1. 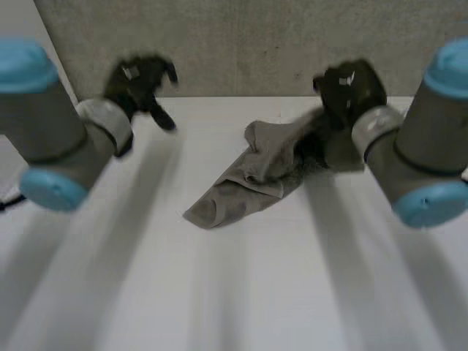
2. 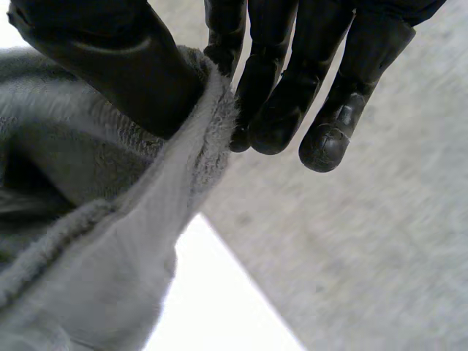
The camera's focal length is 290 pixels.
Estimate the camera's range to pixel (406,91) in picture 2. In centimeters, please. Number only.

52.0

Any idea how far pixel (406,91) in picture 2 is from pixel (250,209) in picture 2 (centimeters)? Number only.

37.1

